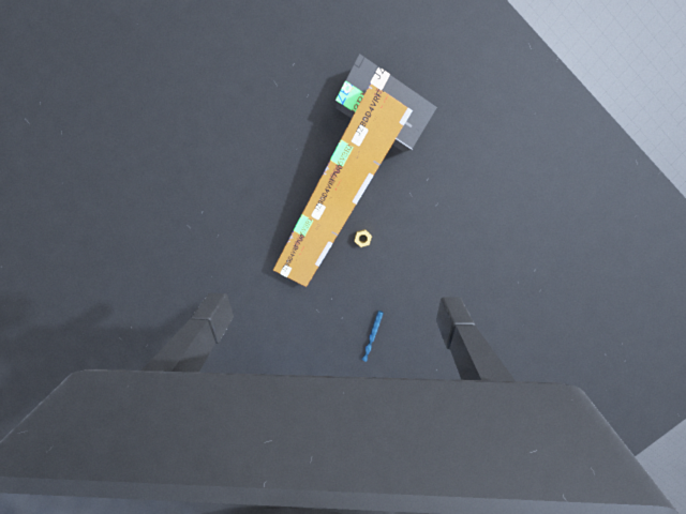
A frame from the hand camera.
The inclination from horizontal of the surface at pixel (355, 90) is 0°.
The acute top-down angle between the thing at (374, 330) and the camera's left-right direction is 75°.
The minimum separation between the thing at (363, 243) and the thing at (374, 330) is 0.10 metres.
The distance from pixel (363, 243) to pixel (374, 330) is 0.13 metres.
